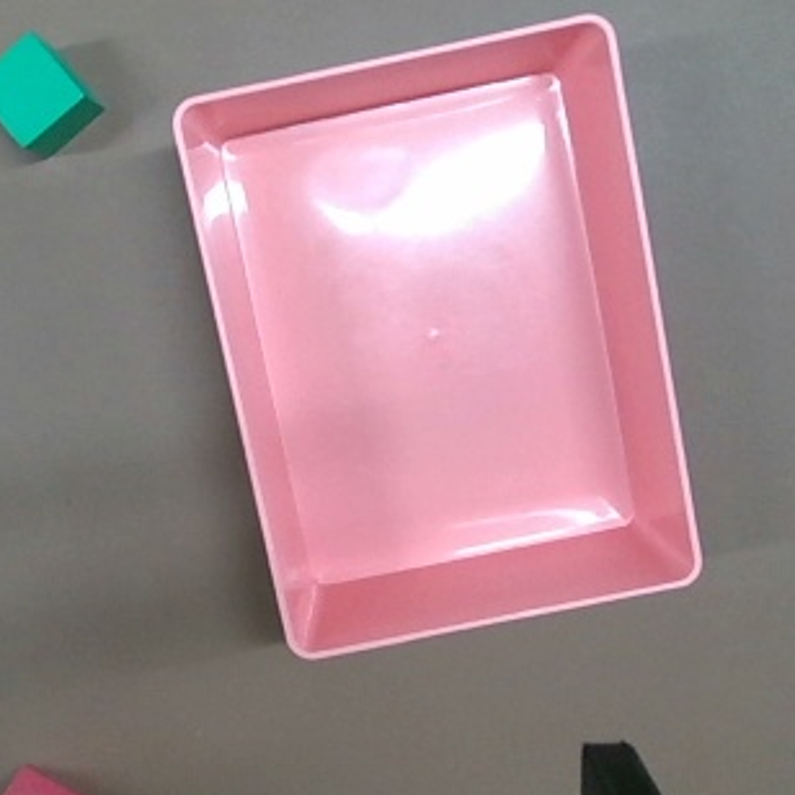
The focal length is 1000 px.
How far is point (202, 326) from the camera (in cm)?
64.8
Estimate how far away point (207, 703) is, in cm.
68.5
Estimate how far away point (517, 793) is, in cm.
69.3
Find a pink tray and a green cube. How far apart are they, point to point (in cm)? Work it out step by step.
Pink tray: pixel (419, 223), depth ≈ 63.8 cm
Green cube: pixel (29, 89), depth ≈ 58.1 cm
Offset across the image ≈ 24.1 cm
Depth offset = 63.8 - 58.1 = 5.7 cm
Distance = √(offset across the image² + depth offset²) = √(24.1² + 5.7²) = 24.8 cm
